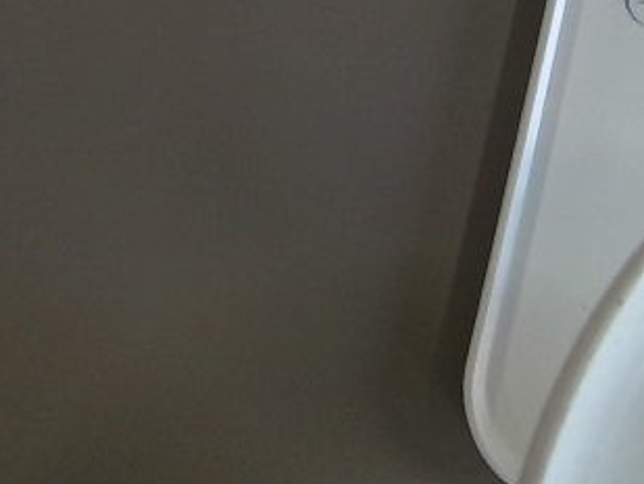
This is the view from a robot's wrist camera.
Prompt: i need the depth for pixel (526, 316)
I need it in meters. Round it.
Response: Pixel (526, 316) sits about 0.31 m away.

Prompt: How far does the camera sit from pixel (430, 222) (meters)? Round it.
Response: Around 0.31 m.

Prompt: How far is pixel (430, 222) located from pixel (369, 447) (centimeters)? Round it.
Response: It comes to 7 cm.

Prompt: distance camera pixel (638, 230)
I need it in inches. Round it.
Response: The depth is 12 in.

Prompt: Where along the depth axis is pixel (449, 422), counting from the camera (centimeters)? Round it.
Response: It's roughly 31 cm from the lens.

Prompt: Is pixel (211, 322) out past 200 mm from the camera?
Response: yes

